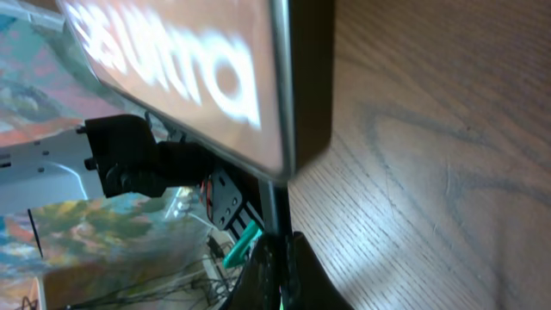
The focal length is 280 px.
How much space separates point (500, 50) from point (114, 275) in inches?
60.99

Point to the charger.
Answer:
(195, 72)

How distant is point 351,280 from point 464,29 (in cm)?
24.2

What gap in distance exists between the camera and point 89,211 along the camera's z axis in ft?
3.361

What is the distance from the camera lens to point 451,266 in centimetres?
22.0

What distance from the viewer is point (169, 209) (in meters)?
1.256

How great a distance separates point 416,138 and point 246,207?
7.76 inches

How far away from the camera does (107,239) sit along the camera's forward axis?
45.28 inches

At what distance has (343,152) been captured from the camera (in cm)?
28.2

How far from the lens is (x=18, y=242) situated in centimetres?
93.7

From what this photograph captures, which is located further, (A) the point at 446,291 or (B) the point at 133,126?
(B) the point at 133,126

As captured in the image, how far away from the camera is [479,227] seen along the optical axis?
20.9 centimetres

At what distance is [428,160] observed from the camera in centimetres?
23.2

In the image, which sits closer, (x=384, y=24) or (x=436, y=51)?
(x=436, y=51)

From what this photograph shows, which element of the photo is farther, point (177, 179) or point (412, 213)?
point (177, 179)

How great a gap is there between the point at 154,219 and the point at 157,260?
30.0 centimetres

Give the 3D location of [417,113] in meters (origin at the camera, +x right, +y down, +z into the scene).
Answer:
(0.124, -0.034, 0.238)

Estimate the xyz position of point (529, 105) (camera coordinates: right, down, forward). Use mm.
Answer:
(178, -33, 192)
